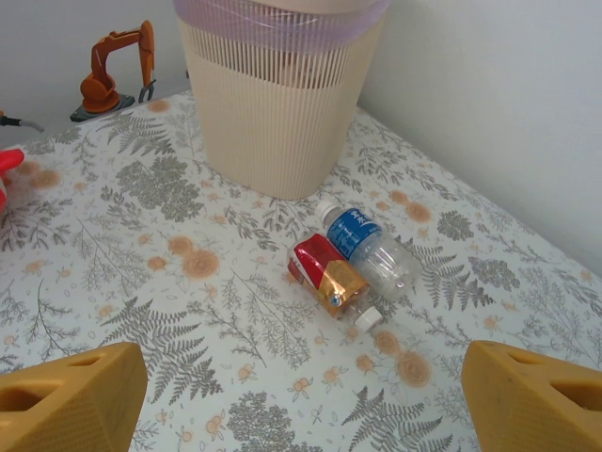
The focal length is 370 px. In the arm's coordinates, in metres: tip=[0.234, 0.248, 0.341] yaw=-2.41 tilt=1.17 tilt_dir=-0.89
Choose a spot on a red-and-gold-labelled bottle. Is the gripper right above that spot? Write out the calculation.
Red-and-gold-labelled bottle: pixel (330, 278)
Going straight down, the gripper lands: below the picture
Offset right in the picture ≈ 0.062 m
Offset up in the picture ≈ 0.197 m
Picture right, in the arm's axes = (cos(yaw), sin(yaw)) = (cos(-2.41), sin(-2.41)) = (-0.744, -0.668)
Picture up, in the arm's axes = (-sin(yaw), cos(yaw)) = (0.668, -0.744)
Move = offset right × picture right + offset up × picture up = 0.062 × (-0.744, -0.668) + 0.197 × (0.668, -0.744) = (0.085, -0.188) m
New position = tip + move = (0.234, 0.248) + (0.085, -0.188) = (0.319, 0.060) m
Length of the move = √(0.085² + (-0.188)²) = 0.206 m
Lined up (within 0.02 m)? 0.206 ≥ 0.02, so no
